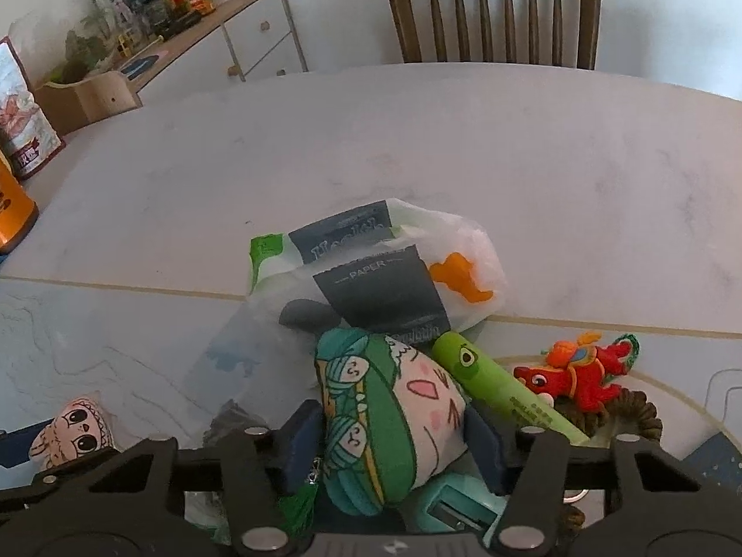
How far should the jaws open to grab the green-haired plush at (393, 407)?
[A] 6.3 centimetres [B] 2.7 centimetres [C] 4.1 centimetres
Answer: [C] 4.1 centimetres
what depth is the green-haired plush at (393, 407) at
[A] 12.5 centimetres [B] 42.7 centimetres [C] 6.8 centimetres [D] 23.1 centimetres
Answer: [A] 12.5 centimetres
